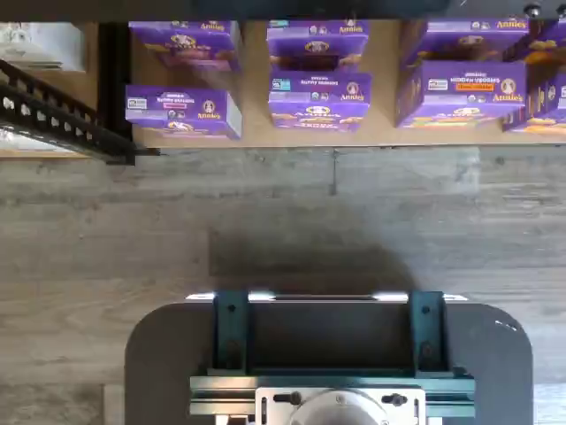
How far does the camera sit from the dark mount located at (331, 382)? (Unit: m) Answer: About 0.602 m from the camera.
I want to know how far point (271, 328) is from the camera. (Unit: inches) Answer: Roughly 26.4 in.
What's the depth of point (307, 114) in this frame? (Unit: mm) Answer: Close to 794 mm.
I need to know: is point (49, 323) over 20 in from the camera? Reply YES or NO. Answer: YES
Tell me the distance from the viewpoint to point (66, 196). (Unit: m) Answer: Point (66, 196) sits about 1.020 m away.
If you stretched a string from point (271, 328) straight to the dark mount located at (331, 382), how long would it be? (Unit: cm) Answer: The distance is about 10.9 cm.
